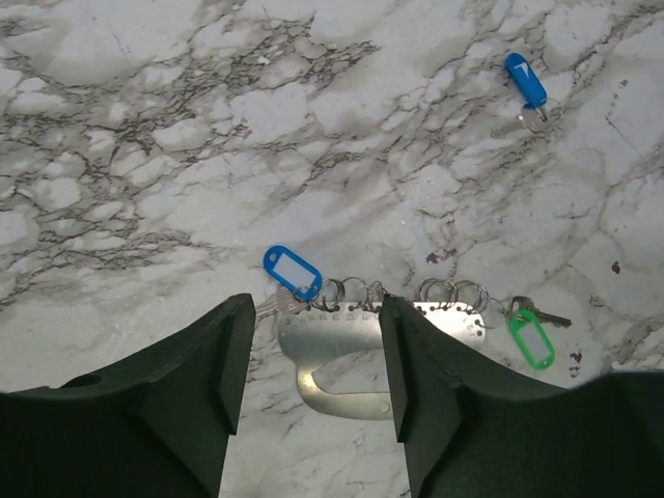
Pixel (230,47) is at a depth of 30.5cm.
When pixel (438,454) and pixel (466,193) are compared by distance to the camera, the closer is pixel (438,454).
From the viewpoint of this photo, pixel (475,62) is 32.6cm away.
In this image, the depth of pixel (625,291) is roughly 32.0cm.
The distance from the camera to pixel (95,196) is 28.2cm.
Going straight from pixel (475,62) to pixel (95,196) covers 30.7cm.
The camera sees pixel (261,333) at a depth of 28.6cm.
